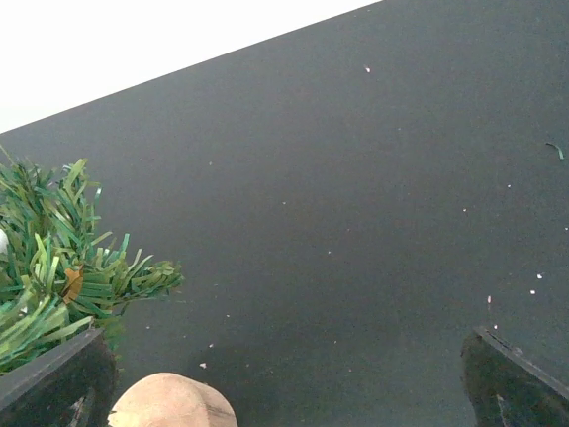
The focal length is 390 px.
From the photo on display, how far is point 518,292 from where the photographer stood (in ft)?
0.954

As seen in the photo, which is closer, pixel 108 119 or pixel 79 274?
pixel 79 274

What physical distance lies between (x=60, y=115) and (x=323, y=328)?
639mm

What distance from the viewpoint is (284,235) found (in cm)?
38.9

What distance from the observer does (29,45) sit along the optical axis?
1.943 feet

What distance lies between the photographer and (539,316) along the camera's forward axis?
10.94 inches

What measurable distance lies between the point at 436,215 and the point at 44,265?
30.7 cm

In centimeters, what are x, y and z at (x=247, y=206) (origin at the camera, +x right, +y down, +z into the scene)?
(-4.0, -0.8, 42.5)

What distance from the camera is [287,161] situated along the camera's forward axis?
1.444ft

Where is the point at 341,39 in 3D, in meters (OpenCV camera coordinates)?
(0.078, -0.237, 0.526)

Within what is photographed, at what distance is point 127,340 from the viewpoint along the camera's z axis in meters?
0.386

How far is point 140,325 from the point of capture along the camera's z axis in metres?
0.390

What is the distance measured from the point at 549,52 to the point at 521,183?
167mm

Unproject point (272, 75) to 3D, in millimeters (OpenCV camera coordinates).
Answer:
(-17, -190, 536)

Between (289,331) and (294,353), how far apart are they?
0.063 ft

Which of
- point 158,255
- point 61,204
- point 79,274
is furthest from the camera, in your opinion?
point 158,255

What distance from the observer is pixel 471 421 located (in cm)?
25.9

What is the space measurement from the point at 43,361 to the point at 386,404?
264mm

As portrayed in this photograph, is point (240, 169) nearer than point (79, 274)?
No

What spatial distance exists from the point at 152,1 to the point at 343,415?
0.564 meters

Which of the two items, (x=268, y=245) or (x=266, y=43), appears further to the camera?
(x=266, y=43)

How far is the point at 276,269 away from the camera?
1.219 ft

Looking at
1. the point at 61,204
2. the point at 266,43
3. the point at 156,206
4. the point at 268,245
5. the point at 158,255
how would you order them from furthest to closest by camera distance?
1. the point at 266,43
2. the point at 156,206
3. the point at 158,255
4. the point at 268,245
5. the point at 61,204
